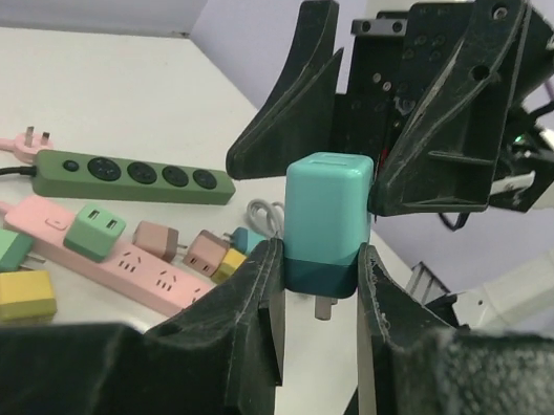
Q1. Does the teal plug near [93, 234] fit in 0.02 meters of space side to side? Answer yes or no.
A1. No

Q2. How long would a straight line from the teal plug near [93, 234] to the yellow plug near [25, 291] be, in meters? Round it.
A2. 0.07 meters

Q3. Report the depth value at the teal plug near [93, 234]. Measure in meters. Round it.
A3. 0.38 meters

